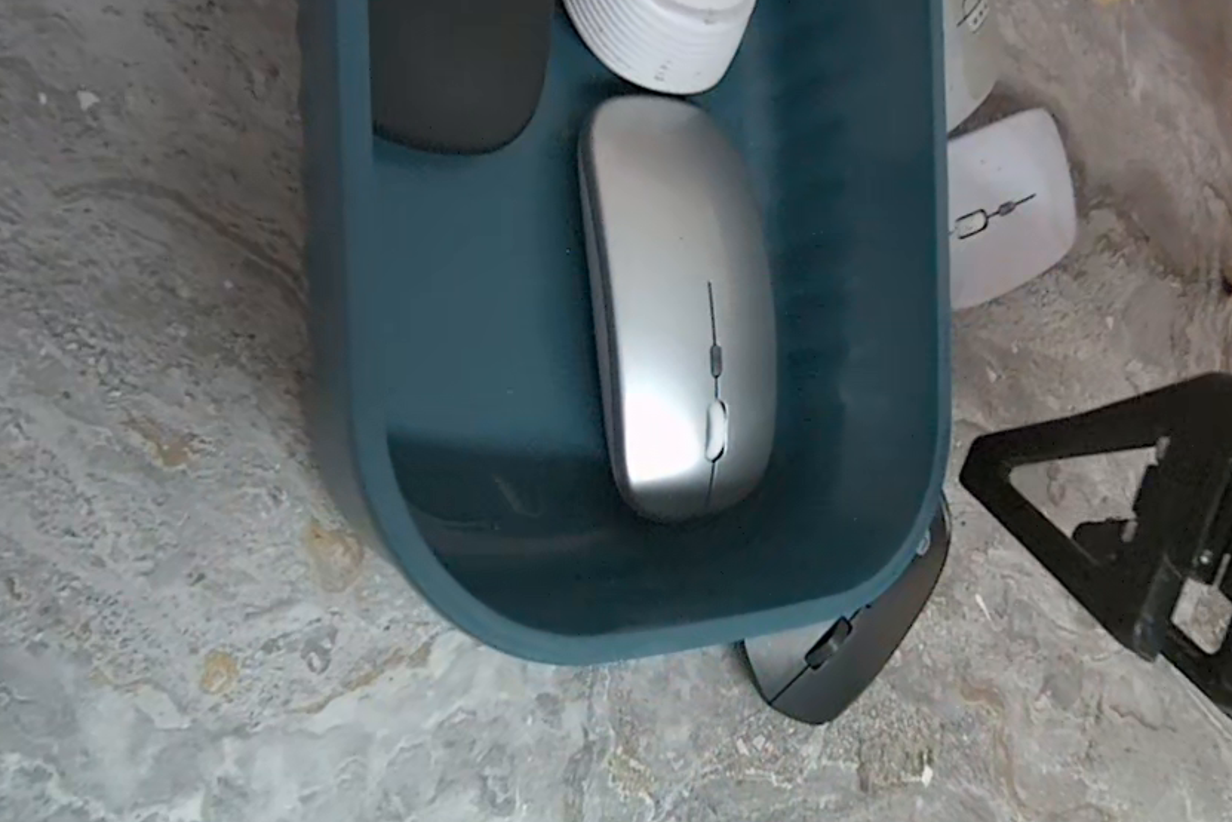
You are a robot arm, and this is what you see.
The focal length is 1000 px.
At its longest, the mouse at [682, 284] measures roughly 108 mm.
